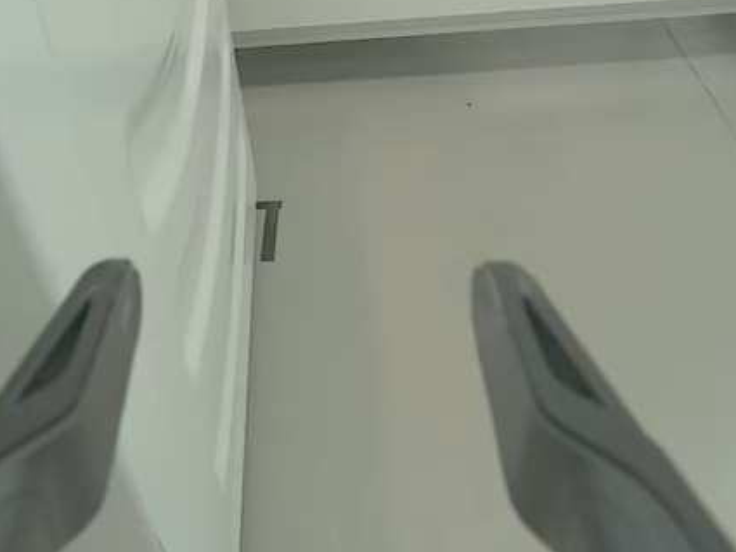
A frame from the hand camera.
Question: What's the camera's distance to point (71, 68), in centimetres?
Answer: 26.3

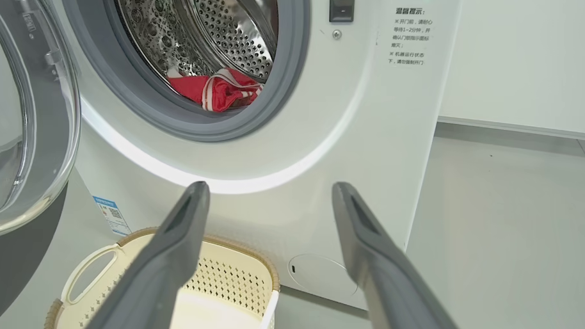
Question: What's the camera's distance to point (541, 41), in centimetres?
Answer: 75.7

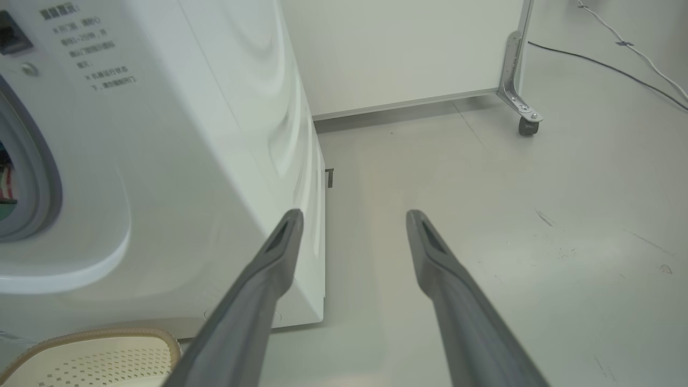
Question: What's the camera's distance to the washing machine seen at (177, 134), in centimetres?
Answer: 18.2

